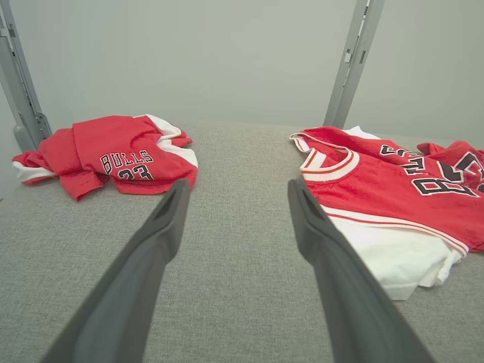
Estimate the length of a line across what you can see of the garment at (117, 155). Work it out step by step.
Real span ≈ 23.7 cm
Endpoints: (13, 165), (191, 149)
Apparent span = √((191 - 13)² + (165 - 149)²) = 179 px
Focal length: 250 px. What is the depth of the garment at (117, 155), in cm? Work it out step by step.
Depth = focal length × real span / apparent span = 250 × 23.7 / 179 = 33.1 cm
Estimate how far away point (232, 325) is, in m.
0.20
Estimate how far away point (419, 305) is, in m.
0.21
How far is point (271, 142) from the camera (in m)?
0.44
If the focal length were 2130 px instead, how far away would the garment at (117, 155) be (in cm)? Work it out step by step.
Depth = focal length × real span / apparent span = 2130 × 23.7 / 179 = 282.0 cm
